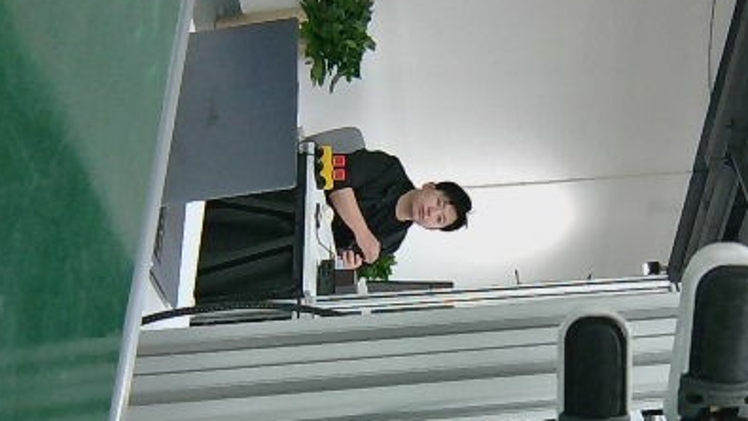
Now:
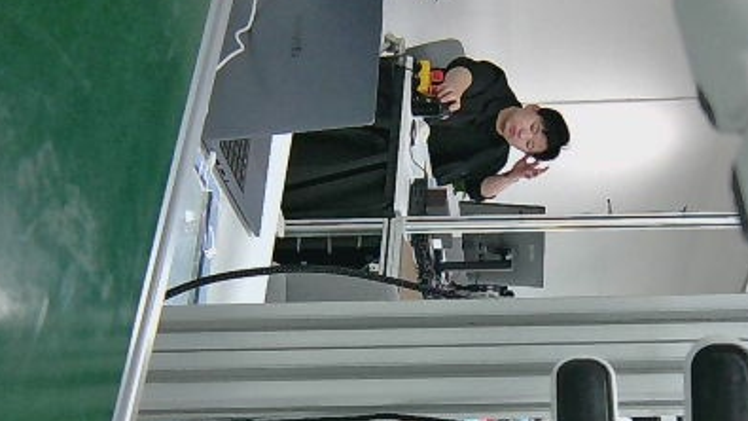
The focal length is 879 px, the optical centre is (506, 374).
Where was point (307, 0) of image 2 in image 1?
[222, 73]
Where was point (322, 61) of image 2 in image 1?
[240, 130]
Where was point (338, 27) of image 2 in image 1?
[254, 97]
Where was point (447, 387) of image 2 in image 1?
[418, 394]
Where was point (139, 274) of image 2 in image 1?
[129, 259]
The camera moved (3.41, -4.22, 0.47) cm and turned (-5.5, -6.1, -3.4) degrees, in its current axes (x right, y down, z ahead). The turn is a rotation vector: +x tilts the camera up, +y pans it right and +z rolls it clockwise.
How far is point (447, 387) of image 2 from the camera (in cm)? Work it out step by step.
Match in image 1: (418, 394)
Lens distortion: small
With the camera's turn undone = (418, 394) rotated by (5.5, 6.1, 3.4) degrees = (513, 307)
Disparity in y = 307 - 387 = -80 px
Pixels from centre = 307 - 374 = -67 px
Depth = (focal length * move down - pixels from centre * move ahead) / disparity = (879 * (-4.22) - (-67) * 0.47) / (-80) = (-3709.38 - (-31.49)) / (-80) = -3677.89 / (-80) = 46.0 cm
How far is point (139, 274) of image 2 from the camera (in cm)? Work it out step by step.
Match in image 1: (129, 259)
Lens distortion: small
With the camera's turn undone = (129, 259) rotated by (5.5, 6.1, 3.4) degrees = (239, 159)
Disparity in y = 159 - 274 = -115 px
Pixels from centre = 159 - 374 = -215 px
Depth = (focal length * move down - pixels from centre * move ahead) / disparity = (879 * (-4.22) - (-215) * 0.47) / (-115) = (-3709.38 - (-101.05)) / (-115) = -3608.33 / (-115) = 31.4 cm
